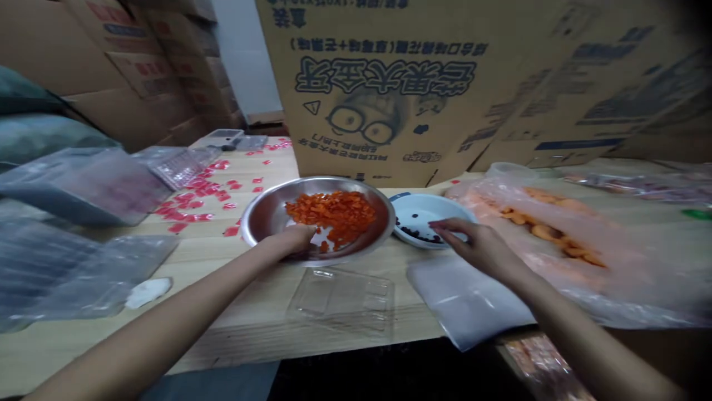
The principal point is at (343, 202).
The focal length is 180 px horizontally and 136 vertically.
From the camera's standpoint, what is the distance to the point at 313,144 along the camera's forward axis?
0.51 meters

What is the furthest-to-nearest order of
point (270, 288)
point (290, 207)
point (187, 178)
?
point (187, 178)
point (290, 207)
point (270, 288)

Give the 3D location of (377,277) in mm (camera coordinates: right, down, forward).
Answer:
(76, 222, 391)

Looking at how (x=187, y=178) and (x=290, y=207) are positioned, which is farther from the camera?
(x=187, y=178)

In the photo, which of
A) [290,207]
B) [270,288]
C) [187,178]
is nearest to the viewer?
[270,288]

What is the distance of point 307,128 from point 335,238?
0.39 m

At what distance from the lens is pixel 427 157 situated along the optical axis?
1.806 feet

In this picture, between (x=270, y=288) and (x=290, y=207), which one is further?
(x=290, y=207)

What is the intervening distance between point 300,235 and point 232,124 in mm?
1973

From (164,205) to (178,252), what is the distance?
27.6cm

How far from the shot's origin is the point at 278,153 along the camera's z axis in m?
0.92

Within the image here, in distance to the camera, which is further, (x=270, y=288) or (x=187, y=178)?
(x=187, y=178)

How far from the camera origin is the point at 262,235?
0.42 meters

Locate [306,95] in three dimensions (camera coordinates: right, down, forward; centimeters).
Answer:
(-8.1, -31.2, 38.8)

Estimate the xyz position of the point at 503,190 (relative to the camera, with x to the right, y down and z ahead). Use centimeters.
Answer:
(42.5, -4.1, 46.7)

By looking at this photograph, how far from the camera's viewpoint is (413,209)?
56.1cm

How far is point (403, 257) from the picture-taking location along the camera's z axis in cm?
43.2

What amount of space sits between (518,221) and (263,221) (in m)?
0.75

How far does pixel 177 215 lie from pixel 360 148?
2.049 ft

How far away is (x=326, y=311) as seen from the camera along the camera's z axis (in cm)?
33.6

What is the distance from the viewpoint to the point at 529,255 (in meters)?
0.38

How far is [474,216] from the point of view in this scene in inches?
18.79

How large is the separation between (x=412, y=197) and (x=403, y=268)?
0.29 metres
